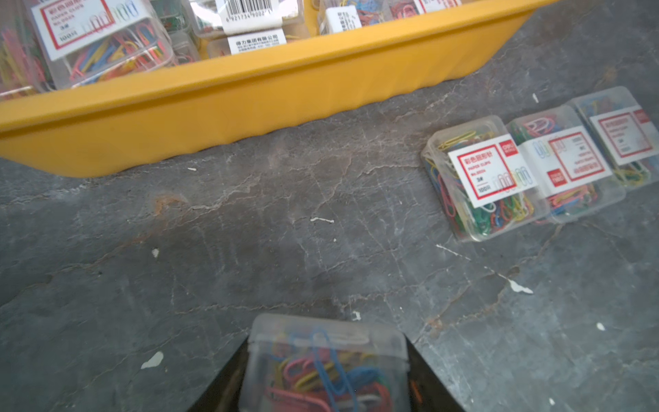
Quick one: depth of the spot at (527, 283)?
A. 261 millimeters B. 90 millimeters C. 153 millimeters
C. 153 millimeters
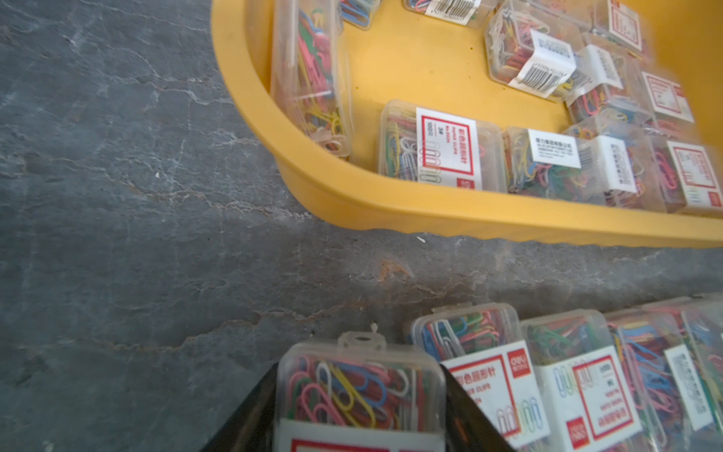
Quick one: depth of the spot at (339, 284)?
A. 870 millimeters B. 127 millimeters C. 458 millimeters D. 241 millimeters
B. 127 millimeters
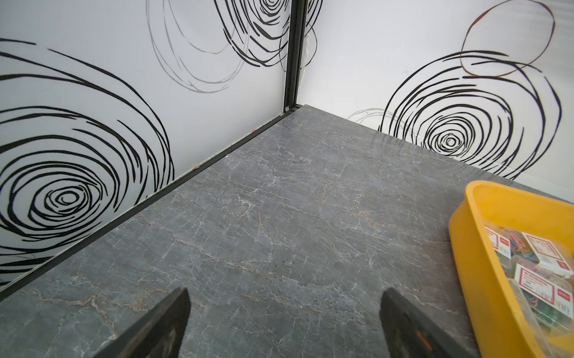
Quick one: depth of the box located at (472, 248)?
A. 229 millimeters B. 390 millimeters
A. 229 millimeters
